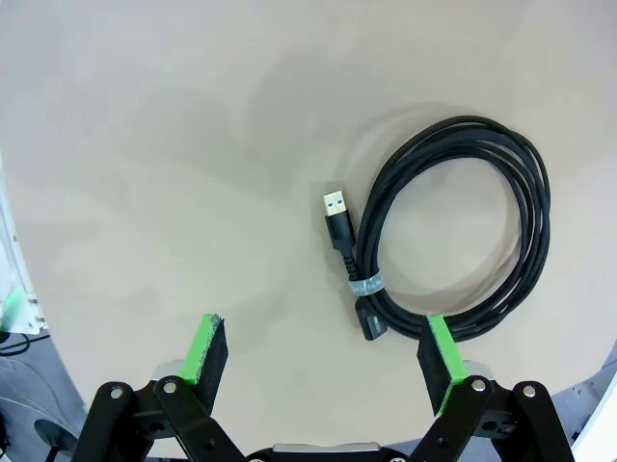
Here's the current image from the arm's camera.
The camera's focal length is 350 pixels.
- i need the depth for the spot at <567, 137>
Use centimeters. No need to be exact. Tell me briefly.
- The spot at <567, 137> has a depth from the camera of 21 centimeters.
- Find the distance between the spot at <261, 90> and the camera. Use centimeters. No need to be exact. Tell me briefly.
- From where the picture was taken, the spot at <261, 90> is about 18 centimeters away.
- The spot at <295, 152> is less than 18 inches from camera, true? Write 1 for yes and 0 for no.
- 1
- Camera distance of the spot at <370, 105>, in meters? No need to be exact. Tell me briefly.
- The range from the camera to the spot at <370, 105> is 0.19 meters.
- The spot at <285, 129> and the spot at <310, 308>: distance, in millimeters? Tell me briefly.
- The distance from the spot at <285, 129> to the spot at <310, 308> is 119 millimeters.
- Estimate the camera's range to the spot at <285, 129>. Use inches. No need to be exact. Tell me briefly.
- The distance between the lens and the spot at <285, 129> is 8 inches.
